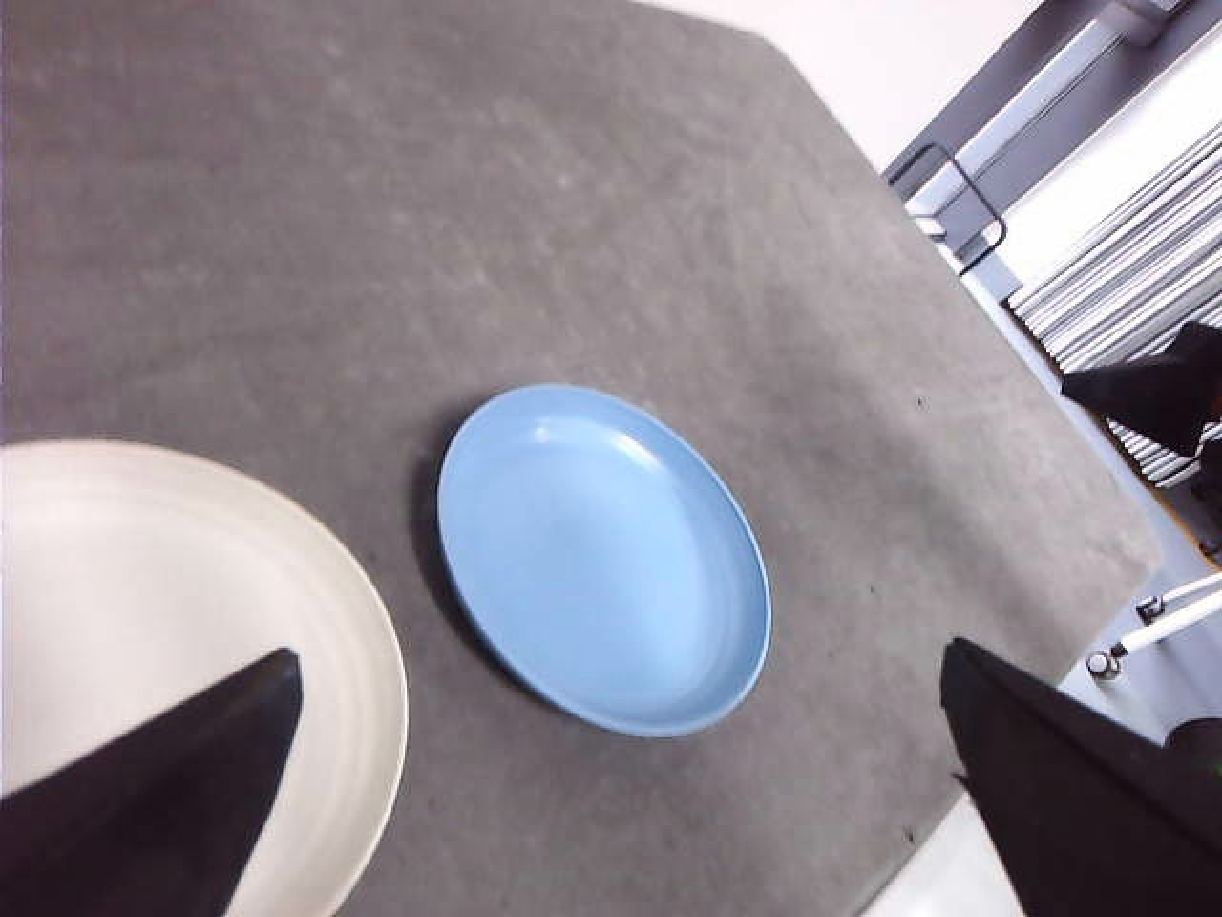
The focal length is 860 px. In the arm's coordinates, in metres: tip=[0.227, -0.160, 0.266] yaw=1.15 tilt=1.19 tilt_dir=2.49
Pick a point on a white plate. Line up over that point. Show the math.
White plate: at (155, 652)
Spot straight below the gripper: below the picture
Gap right in the picture ≈ -0.067 m
Gap up in the picture ≈ 0.109 m
Picture right, in the arm's axes = (cos(yaw), sin(yaw)) = (cos(1.15), sin(1.15)) = (0.408, 0.913)
Picture up, in the arm's axes = (-sin(yaw), cos(yaw)) = (-0.913, 0.408)
Move = gap right · picture right + gap up · picture up = -0.067 · (0.408, 0.913) + 0.109 · (-0.913, 0.408) = (-0.127, -0.017) m
Target = tip + move = (0.227, -0.160) + (-0.127, -0.017) = (0.100, -0.177) m
Distance to move = √((-0.127)² + (-0.017)²) = 0.128 m
Lined up to begin with (within 0.02 m)? 0.128 ≥ 0.02, so no
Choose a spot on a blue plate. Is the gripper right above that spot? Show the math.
Blue plate: at (602, 554)
Spot straight below the gripper: below the picture
Gap right in the picture ≈ 0.116 m
Gap up in the picture ≈ 0.222 m
Picture right, in the arm's axes = (cos(yaw), sin(yaw)) = (cos(1.15), sin(1.15)) = (0.408, 0.913)
Picture up, in the arm's axes = (-sin(yaw), cos(yaw)) = (-0.913, 0.408)
Move = gap right · picture right + gap up · picture up = 0.116 · (0.408, 0.913) + 0.222 · (-0.913, 0.408) = (-0.155, 0.196) m
Target = tip + move = (0.227, -0.160) + (-0.155, 0.196) = (0.072, 0.036) m
Distance to move = √((-0.155)² + 0.196²) = 0.250 m
Lined up (within 0.02 m)? 0.250 ≥ 0.02, so no
